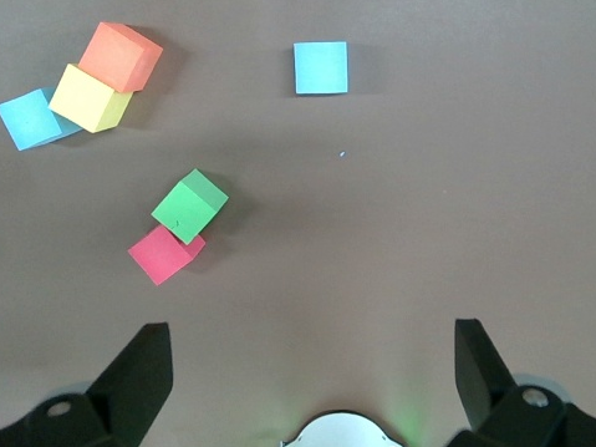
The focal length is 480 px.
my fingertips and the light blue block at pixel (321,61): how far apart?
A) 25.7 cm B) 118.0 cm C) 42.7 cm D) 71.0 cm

C) 42.7 cm

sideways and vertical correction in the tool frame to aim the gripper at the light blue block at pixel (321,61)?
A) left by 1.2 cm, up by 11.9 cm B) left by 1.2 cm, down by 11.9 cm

A) left by 1.2 cm, up by 11.9 cm

